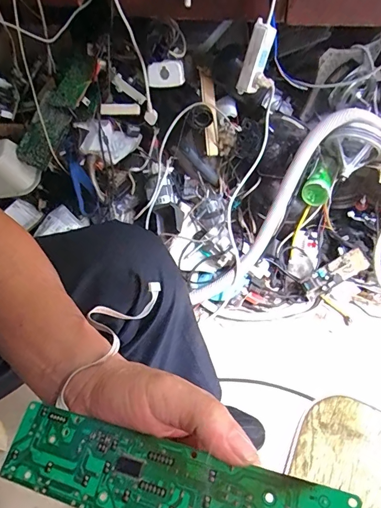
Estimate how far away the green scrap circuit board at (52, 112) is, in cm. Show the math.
Edge pixels: (87, 54), (29, 165)
Physical size ≈ 29.7 cm
Apparent size = √((87 - 29)² + (165 - 54)²) = 125 px
Focal length ≈ 380 px
Depth = focal length · physical size / apparent size = 380 · 29.7 / 125 = 90.3 cm
